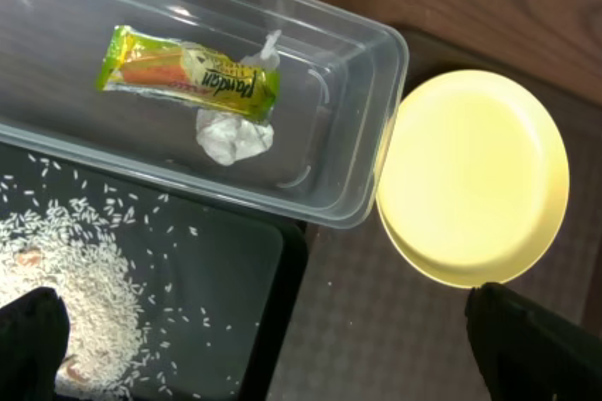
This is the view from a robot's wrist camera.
Under 20 centimeters from my fingertips to the black tray at x=233, y=268? -> no
Under 40 centimeters from my fingertips to the snack wrapper at x=154, y=67? -> yes
Under 20 centimeters from my fingertips to the white tissue at x=233, y=139? -> no
